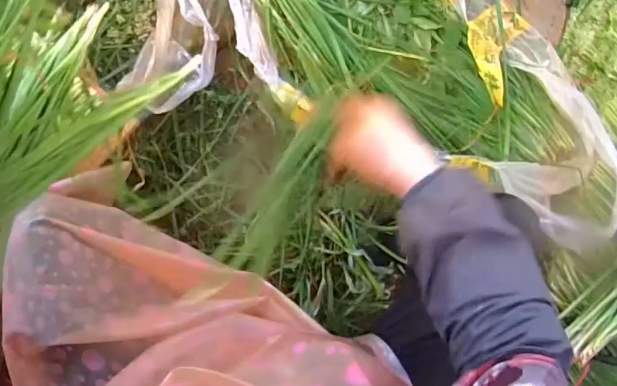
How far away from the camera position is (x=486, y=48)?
0.640m

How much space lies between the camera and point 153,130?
2.804ft

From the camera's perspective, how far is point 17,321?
408 millimetres

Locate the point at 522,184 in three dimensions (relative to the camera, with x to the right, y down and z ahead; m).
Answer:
(0.286, -0.003, 0.581)

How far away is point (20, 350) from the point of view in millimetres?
411

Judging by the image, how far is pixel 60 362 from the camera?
42.6 cm

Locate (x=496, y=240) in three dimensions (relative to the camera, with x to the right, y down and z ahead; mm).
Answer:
(161, 42, 376)

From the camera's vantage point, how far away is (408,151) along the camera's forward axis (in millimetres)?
415

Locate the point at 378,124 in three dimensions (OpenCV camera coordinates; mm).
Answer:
(65, -59, 426)

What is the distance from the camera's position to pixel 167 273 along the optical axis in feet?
1.712

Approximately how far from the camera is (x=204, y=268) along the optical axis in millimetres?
563

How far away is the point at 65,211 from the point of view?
489 mm
